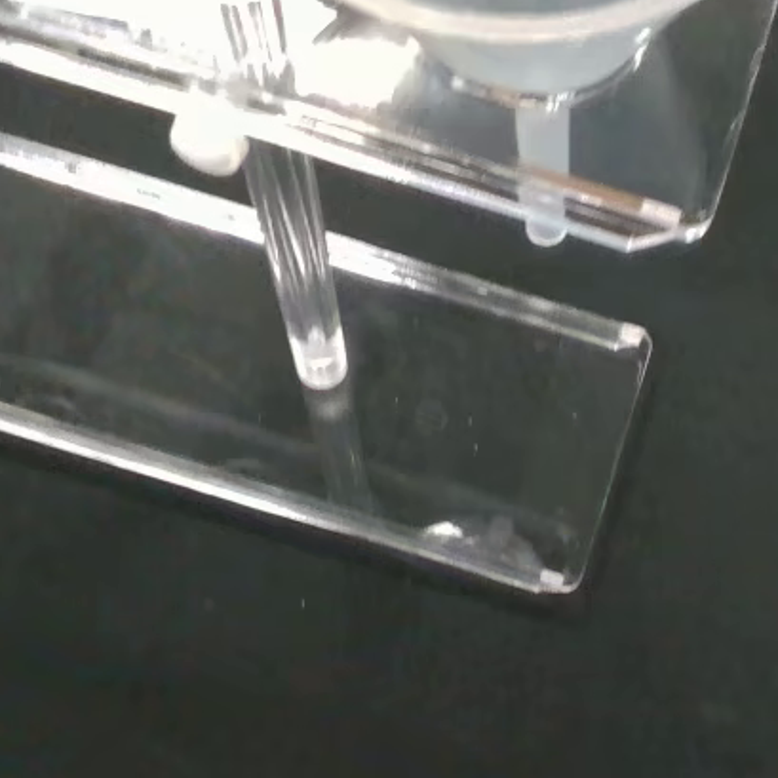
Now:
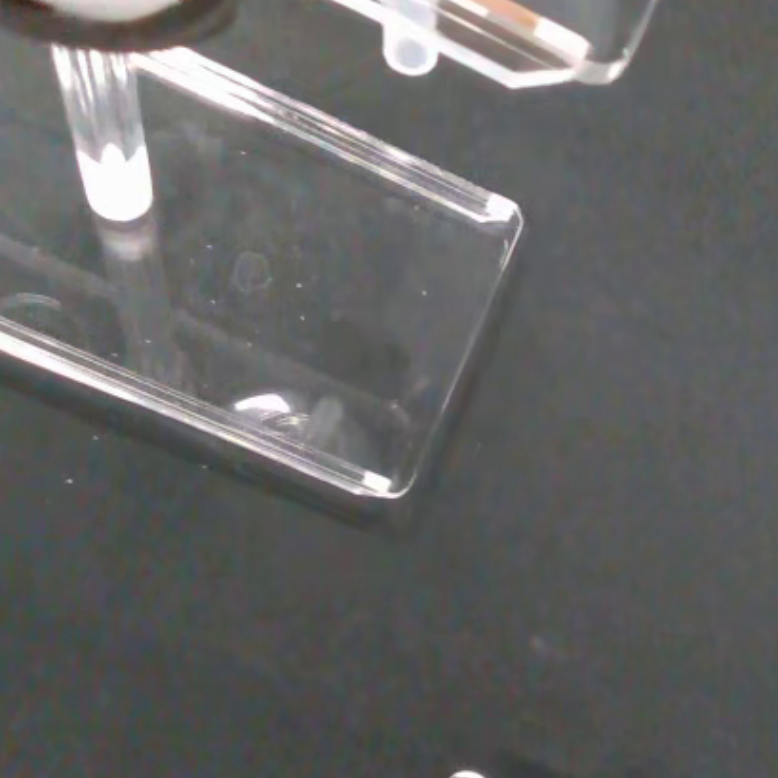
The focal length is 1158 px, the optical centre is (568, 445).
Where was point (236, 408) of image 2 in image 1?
[425, 530]
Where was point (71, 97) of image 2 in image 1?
[284, 295]
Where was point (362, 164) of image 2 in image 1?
[511, 316]
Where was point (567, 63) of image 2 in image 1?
[668, 228]
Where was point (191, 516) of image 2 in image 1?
[403, 623]
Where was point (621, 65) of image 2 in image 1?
[708, 222]
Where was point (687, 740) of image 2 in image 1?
out of view
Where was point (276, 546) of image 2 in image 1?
[475, 642]
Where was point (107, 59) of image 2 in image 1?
[310, 262]
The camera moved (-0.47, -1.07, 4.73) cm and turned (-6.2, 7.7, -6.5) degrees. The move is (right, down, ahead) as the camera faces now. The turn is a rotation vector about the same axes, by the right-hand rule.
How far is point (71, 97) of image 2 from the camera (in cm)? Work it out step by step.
In image 1: (284, 295)
Lens distortion: small
With the camera's turn undone = (284, 295) rotated by (6.2, -7.7, 6.5) degrees = (132, 113)
Parallax in x = 132 - 71 = 61 px
Pixels from centre = 132 - 568 = -436 px
Depth = (focal length · move right - pixels from centre · move ahead) / parallax = (1158 · (-0.47) - (-436) · 4.73) / 61 = (-544.26 - (-2062.28)) / 61 = 1518.02 / 61 = 24.9 cm
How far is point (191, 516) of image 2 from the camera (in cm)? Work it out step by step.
In image 1: (403, 623)
Lens distortion: small
With the camera's turn undone = (403, 623) rotated by (6.2, -7.7, 6.5) degrees = (230, 471)
Parallax in y = 471 - 516 = -45 px
Pixels from centre = 471 - 445 = 26 px
Depth = (focal length · move down - pixels from centre · move ahead) / parallax = (1158 · (-1.07) - 26 · 4.73) / (-45) = (-1239.06 - 122.98) / (-45) = -1362.04 / (-45) = 30.3 cm
